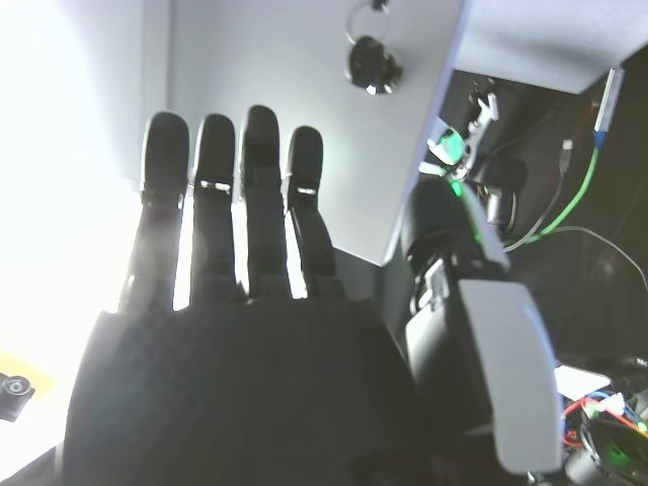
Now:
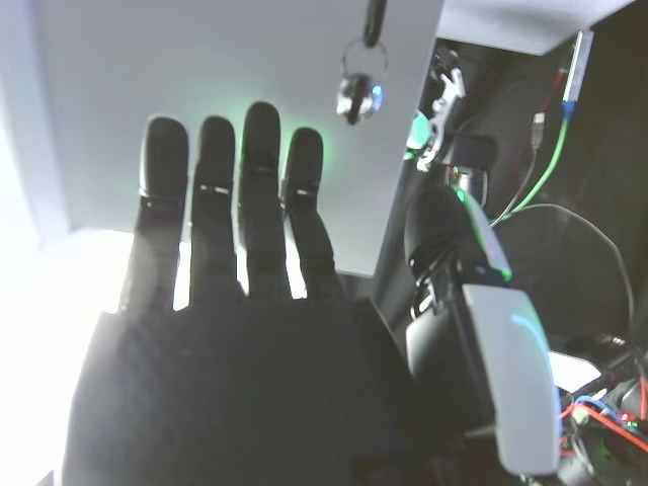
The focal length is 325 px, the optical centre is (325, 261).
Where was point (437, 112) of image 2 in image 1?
[472, 134]
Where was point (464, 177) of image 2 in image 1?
[493, 198]
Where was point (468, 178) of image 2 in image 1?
[497, 199]
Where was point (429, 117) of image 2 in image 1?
[464, 138]
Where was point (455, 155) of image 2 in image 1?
[485, 175]
